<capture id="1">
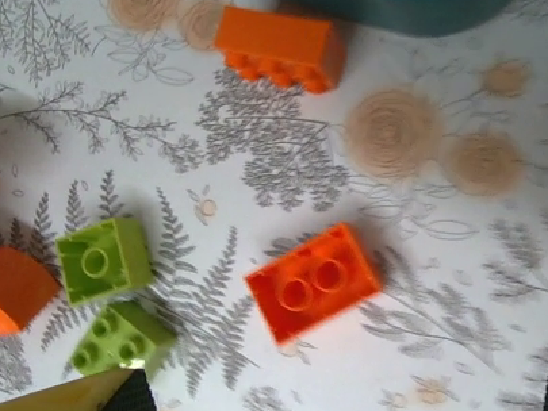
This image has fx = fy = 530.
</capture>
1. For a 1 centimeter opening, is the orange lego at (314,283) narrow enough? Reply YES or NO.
NO
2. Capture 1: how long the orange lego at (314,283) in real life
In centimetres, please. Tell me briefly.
Looks like 4.8 centimeters.
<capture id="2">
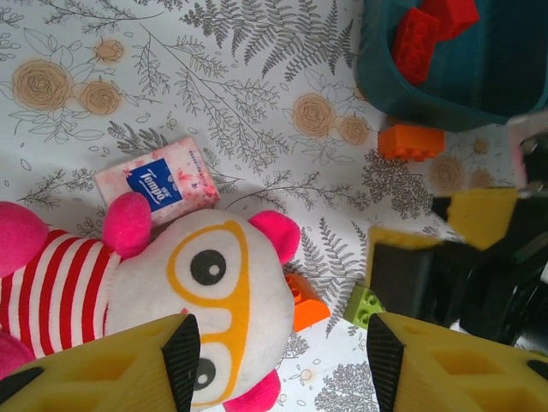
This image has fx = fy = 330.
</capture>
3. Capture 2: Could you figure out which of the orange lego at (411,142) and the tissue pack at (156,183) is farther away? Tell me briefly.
Farther: the orange lego
